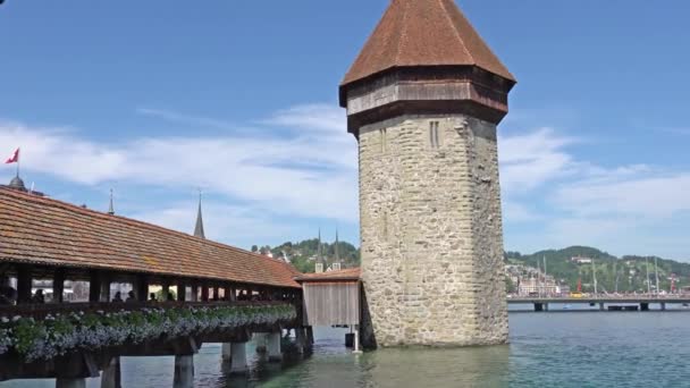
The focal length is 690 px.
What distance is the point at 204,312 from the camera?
13.8 meters

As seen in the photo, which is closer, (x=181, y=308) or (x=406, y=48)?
(x=181, y=308)

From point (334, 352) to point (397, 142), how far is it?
791 cm

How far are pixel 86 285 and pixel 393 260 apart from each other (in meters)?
39.4

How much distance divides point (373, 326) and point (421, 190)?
473cm

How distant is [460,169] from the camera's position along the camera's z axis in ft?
72.6

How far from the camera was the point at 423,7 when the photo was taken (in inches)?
971

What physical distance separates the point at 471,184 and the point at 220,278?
9.98 meters

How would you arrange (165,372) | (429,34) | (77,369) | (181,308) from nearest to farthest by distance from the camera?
(77,369) < (181,308) < (165,372) < (429,34)

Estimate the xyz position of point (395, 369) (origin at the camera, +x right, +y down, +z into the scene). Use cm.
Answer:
(125, 436, 1716)

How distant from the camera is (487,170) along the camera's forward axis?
2317 cm

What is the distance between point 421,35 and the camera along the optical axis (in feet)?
77.3

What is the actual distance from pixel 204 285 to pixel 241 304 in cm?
132

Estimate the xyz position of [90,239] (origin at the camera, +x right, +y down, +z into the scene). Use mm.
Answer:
(-4138, 747, 11219)

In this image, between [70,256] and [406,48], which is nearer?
[70,256]

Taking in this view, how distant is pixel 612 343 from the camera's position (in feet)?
92.2

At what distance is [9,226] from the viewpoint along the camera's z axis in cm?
912

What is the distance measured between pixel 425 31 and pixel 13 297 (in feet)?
56.8

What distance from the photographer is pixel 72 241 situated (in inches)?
413

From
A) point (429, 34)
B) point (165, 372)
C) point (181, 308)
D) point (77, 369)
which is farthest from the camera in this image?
point (429, 34)

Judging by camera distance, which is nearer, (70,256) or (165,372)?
(70,256)

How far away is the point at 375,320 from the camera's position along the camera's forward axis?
22609mm

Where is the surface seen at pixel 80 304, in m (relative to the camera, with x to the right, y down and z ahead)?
(-3.75, 1.57, 9.78)
